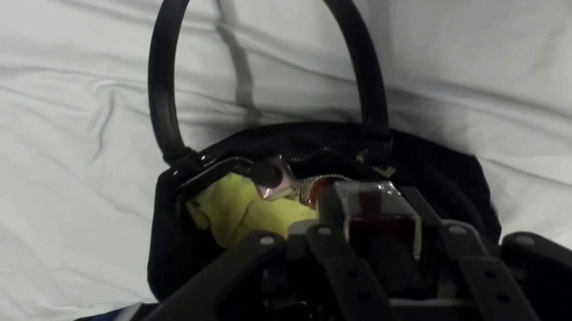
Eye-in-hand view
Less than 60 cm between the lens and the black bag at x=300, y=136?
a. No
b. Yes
b
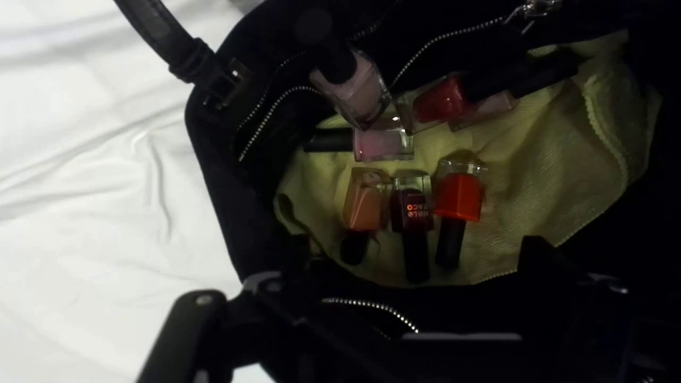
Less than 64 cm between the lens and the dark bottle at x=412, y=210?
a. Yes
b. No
a
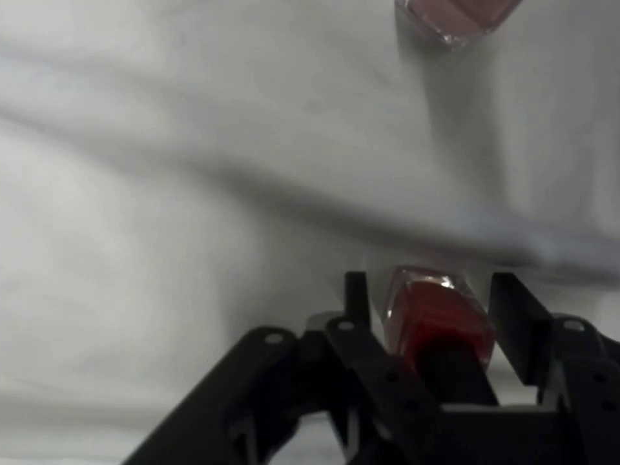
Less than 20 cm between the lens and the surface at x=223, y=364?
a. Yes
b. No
a
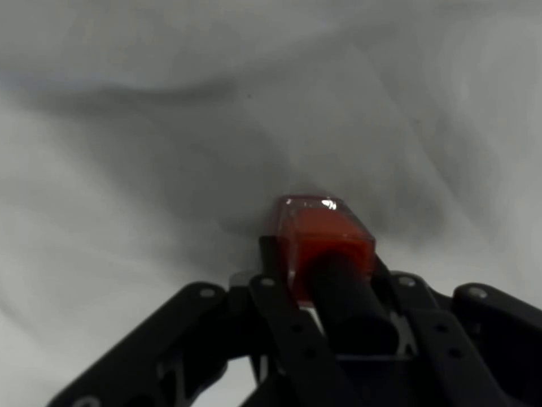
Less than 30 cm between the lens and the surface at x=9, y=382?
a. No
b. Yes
b
